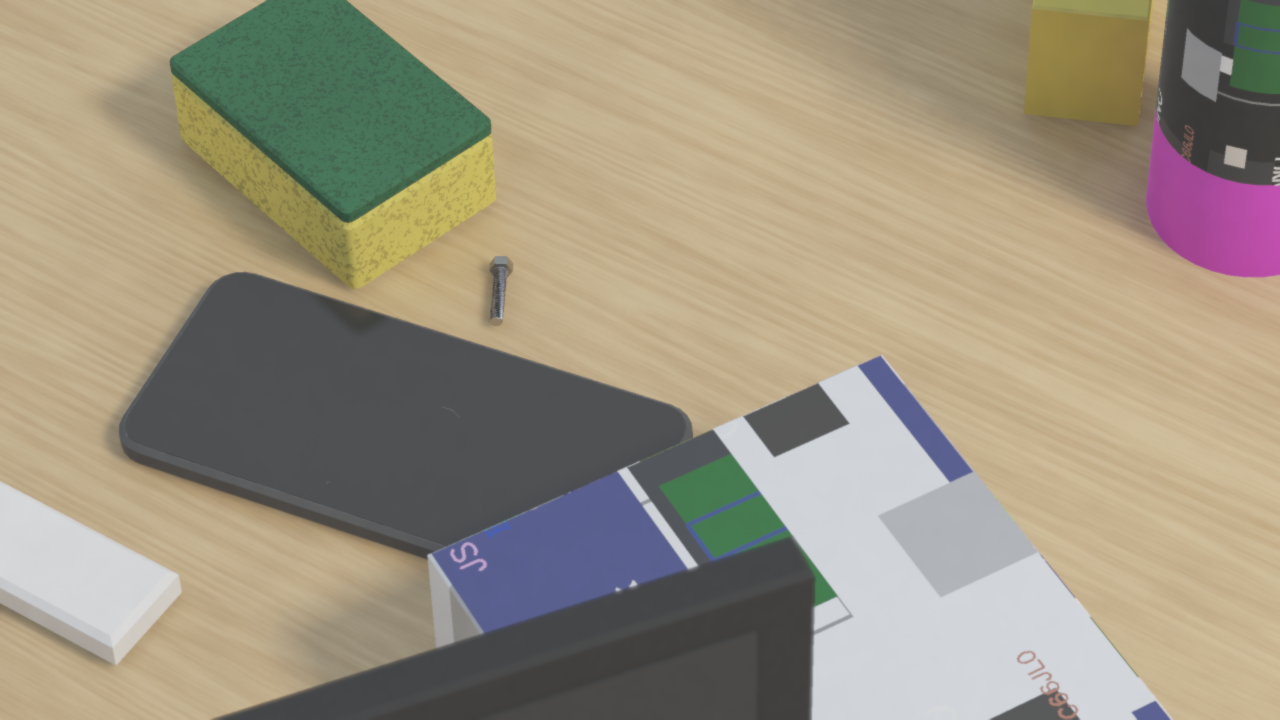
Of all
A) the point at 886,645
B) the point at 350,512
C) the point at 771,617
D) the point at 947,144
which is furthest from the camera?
the point at 947,144

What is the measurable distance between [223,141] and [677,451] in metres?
0.213

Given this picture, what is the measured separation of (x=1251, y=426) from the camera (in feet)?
3.819

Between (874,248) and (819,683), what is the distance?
216 millimetres

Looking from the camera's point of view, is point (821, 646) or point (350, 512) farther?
point (350, 512)

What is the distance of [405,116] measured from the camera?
1202mm

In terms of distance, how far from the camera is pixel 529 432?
115.7cm

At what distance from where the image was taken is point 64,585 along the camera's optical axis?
111.9cm

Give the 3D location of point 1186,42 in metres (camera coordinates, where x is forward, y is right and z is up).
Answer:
(1.149, 0.156, 0.090)

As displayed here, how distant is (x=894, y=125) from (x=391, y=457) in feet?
0.666

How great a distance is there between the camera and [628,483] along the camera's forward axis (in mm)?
1075

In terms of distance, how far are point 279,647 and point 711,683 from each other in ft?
1.820

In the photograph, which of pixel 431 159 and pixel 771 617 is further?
pixel 431 159

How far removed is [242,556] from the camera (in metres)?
1.139

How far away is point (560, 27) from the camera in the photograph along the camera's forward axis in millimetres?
1277

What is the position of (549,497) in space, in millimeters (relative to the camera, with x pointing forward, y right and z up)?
(1141, -26, -39)

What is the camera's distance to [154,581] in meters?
1.119
